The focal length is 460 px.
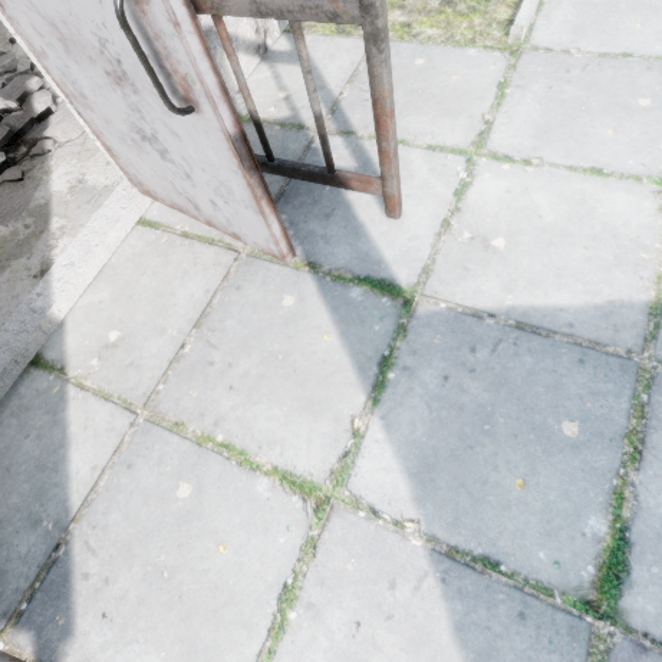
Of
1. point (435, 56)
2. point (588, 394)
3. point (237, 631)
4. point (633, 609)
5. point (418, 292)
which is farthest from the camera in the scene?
point (435, 56)

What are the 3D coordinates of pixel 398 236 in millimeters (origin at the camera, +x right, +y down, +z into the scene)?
(360, -505, 2417)

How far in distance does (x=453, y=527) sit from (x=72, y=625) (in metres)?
1.52

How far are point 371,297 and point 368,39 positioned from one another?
1.09 m

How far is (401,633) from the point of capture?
1613 millimetres

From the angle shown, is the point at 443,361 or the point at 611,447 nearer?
the point at 611,447

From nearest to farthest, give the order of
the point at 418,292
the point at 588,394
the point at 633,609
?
1. the point at 633,609
2. the point at 588,394
3. the point at 418,292

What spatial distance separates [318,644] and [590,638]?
910 millimetres

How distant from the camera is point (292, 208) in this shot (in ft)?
8.71

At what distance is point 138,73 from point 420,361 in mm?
1594

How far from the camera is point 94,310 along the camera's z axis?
2.57 meters

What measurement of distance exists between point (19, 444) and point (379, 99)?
7.55 feet

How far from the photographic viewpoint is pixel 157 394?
2246mm

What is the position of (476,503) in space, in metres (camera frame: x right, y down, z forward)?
(0.56, 0.65, 1.76)

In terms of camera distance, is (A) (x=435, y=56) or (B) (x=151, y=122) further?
(A) (x=435, y=56)

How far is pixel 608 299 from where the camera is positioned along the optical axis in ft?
6.67

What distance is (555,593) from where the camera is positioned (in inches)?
62.2

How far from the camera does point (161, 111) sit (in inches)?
71.2

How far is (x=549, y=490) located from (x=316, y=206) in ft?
6.02

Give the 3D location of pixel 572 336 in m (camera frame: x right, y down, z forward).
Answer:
(1.05, 0.02, 1.98)

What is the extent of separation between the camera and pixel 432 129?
274 cm

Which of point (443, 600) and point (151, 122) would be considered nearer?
point (443, 600)

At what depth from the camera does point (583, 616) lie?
1536mm
